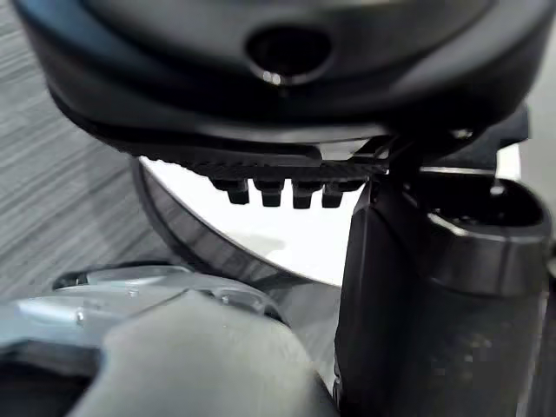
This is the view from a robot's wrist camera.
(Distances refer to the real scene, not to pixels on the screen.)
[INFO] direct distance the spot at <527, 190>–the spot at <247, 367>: 9.3cm.
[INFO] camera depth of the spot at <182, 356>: 8.5cm.
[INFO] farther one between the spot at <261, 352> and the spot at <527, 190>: The spot at <261, 352>.
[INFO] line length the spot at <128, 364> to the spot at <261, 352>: 5.1cm.
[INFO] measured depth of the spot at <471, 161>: 5.5cm.
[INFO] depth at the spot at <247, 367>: 9.0cm.
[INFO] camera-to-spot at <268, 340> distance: 13.7cm.
